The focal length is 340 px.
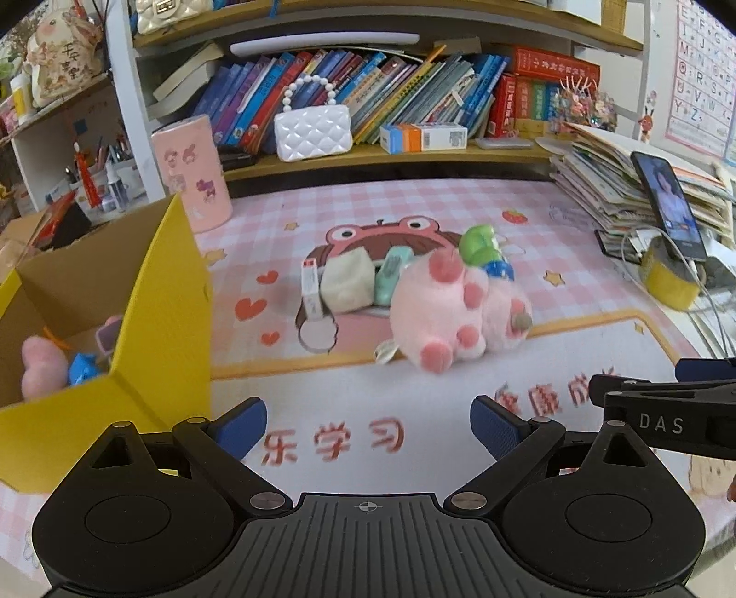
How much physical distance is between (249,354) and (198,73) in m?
0.48

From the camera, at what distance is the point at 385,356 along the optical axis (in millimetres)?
264

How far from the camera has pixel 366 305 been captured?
30.7cm

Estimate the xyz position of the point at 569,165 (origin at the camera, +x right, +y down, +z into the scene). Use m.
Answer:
(0.337, -0.255, 0.470)

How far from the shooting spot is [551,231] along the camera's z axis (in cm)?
40.9

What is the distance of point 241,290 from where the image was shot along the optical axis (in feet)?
1.12

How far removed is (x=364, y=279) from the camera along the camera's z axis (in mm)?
297

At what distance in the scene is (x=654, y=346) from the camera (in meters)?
0.26

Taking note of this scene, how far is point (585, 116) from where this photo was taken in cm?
47.8

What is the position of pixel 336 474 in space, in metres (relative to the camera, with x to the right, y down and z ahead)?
(-0.022, 0.101, 0.204)

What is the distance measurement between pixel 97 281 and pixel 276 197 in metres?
0.31

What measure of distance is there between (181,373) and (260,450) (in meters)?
0.08

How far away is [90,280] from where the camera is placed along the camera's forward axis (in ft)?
0.90

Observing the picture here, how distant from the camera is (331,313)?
1.023 ft

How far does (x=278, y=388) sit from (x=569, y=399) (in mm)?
228

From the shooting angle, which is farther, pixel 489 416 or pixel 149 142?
pixel 149 142

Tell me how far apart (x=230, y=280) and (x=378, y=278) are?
0.553ft

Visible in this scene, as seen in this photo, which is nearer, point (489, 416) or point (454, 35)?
point (489, 416)

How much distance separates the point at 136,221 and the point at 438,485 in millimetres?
335

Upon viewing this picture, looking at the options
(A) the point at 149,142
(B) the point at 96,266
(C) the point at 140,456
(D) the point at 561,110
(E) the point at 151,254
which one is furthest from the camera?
(D) the point at 561,110

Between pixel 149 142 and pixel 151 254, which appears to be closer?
pixel 151 254

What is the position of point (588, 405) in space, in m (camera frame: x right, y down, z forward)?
(0.171, 0.070, 0.224)

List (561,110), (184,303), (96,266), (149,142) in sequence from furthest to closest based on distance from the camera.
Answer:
(561,110) → (149,142) → (96,266) → (184,303)
